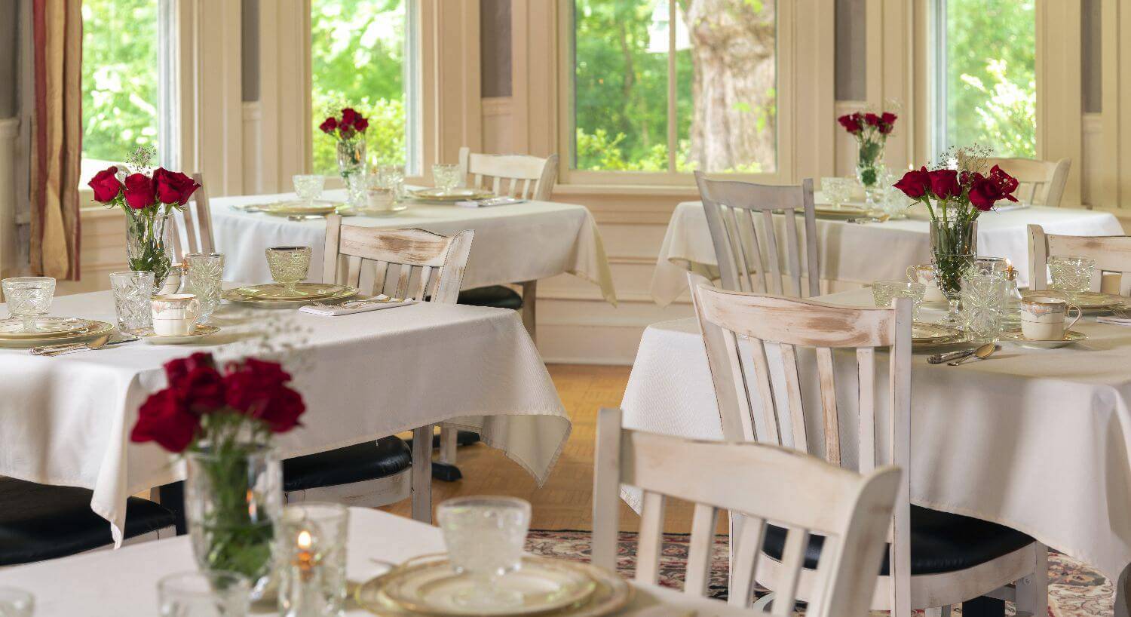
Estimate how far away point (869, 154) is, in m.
4.36
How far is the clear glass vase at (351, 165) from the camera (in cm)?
428.5
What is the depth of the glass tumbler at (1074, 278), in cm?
264.4
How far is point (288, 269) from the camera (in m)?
2.80
